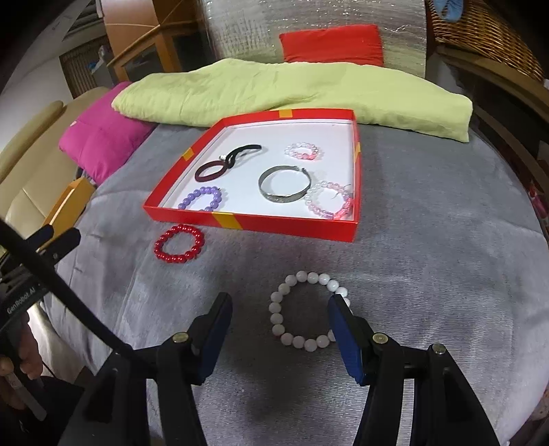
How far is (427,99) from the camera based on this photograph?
0.830 ft

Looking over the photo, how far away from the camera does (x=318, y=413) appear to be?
0.12m

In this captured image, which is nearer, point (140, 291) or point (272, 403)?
point (272, 403)

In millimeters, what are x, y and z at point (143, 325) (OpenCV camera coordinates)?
(-142, 88, 177)

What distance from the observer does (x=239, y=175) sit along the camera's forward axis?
10.85 inches

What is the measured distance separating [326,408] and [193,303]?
0.485ft

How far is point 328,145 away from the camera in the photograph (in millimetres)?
289

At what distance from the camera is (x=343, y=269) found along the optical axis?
0.18 metres

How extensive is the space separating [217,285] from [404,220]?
0.20 m

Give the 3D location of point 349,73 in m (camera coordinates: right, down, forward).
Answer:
(0.156, -0.366, 0.330)

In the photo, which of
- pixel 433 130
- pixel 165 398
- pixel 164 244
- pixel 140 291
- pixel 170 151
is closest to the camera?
pixel 165 398

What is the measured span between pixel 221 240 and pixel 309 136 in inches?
8.78

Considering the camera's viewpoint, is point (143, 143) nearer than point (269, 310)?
No

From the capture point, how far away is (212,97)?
1.195ft

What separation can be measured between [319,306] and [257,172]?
0.19 metres

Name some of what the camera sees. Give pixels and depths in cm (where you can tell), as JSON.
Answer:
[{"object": "red tray", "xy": [292, 229], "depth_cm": 19.8}, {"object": "white bead bracelet", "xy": [307, 310]}]

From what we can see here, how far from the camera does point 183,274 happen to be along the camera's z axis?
20.3 centimetres

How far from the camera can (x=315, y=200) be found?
0.23 meters
